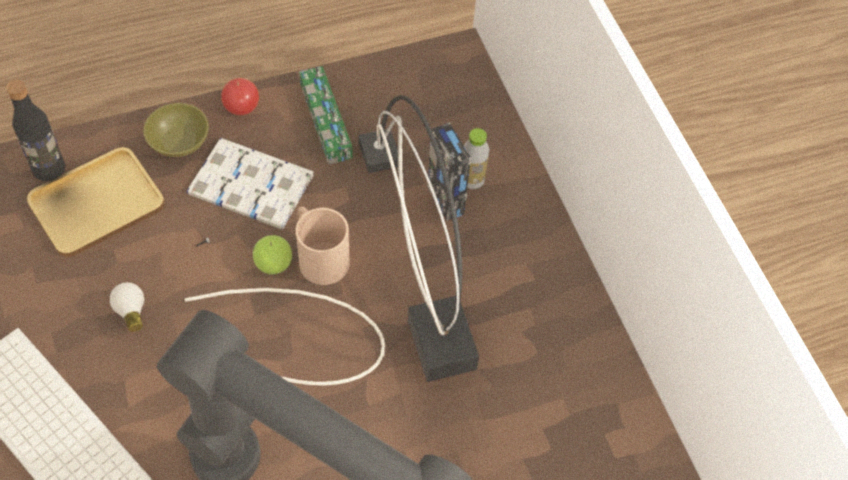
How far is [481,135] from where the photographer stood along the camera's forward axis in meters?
2.017

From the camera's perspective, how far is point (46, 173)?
2.071 meters

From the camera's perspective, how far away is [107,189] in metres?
2.082

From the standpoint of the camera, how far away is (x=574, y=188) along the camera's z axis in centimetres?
203.0

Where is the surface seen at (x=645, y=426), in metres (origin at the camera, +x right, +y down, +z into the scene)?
(0.362, 0.305, 1.879)

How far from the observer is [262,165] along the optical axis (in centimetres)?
211.5

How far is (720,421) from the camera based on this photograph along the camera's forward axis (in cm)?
170.3

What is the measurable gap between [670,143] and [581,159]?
0.356m

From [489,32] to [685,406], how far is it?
0.848m

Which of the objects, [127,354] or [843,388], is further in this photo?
[843,388]

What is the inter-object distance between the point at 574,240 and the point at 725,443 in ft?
1.642

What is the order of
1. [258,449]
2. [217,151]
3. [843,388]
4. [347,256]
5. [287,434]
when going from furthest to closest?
[843,388], [217,151], [347,256], [258,449], [287,434]

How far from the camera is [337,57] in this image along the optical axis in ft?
10.068

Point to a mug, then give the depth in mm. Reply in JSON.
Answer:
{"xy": [322, 236], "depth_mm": 2022}

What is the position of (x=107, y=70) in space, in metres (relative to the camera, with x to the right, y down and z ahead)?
(-0.830, -0.445, 3.015)

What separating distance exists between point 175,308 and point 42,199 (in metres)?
0.339

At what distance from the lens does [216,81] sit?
3.010 meters

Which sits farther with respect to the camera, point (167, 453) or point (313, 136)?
point (313, 136)
